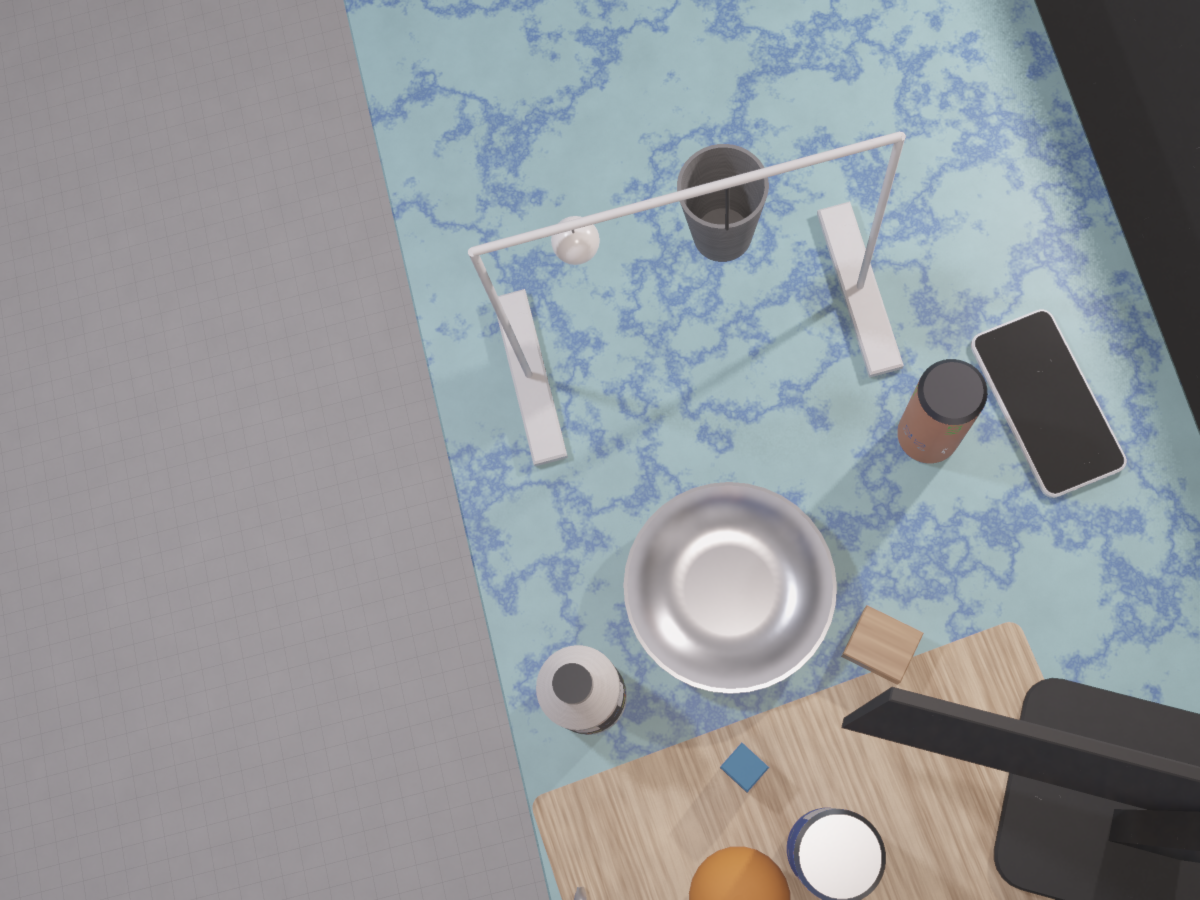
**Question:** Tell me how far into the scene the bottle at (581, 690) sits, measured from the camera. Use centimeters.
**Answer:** 102.1

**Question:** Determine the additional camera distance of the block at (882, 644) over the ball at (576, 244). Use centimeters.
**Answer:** 16.6

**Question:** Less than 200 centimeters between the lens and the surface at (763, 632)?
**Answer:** Yes

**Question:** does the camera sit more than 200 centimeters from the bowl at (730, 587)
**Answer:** No

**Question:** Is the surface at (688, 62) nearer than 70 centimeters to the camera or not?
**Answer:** No

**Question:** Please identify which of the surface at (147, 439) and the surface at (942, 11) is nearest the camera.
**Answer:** surface at (942, 11)

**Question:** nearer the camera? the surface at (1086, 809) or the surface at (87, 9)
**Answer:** surface at (1086, 809)

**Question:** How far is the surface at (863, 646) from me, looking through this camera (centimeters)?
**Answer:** 111.6

